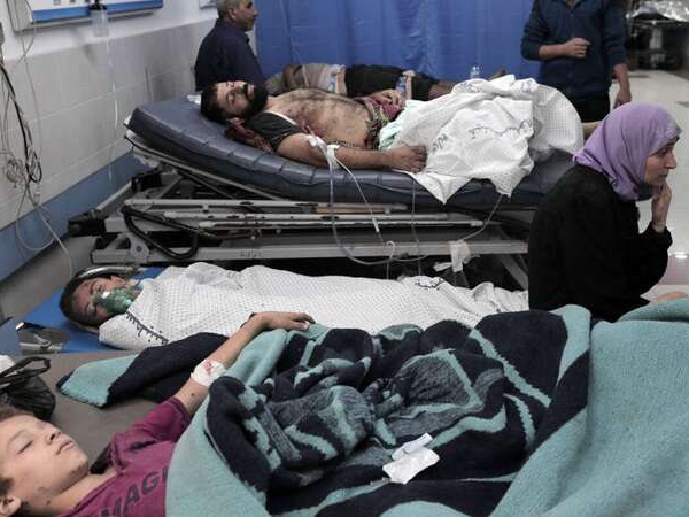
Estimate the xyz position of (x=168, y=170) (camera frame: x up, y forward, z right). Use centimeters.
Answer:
(45, 338, -90)

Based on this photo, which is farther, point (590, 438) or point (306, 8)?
point (306, 8)

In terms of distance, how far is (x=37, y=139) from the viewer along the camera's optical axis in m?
2.88

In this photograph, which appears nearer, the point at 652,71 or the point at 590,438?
the point at 590,438

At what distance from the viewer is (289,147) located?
2.95 m

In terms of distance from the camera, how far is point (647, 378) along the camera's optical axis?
1.31 metres

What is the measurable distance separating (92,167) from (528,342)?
2642 millimetres

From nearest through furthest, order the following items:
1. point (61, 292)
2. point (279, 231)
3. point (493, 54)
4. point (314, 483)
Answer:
point (314, 483) → point (61, 292) → point (279, 231) → point (493, 54)

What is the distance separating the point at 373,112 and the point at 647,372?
2366 mm

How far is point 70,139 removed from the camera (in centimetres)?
314

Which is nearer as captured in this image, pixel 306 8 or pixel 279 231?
pixel 279 231

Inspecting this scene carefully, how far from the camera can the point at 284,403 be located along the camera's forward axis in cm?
136

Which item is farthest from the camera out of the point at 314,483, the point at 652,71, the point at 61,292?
the point at 652,71

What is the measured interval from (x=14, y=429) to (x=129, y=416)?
337 millimetres

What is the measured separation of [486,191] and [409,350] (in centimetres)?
136

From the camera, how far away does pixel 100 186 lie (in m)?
3.46

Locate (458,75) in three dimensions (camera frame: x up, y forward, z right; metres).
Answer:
(1.27, 4.53, 0.79)

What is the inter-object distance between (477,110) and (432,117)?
0.20 metres

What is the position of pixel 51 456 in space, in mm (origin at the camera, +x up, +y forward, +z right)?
(-384, 1291, -568)

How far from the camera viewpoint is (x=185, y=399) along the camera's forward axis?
150 cm

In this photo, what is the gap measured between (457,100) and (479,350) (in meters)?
1.77

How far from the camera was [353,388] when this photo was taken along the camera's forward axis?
55.3 inches

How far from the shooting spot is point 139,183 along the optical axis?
3231mm
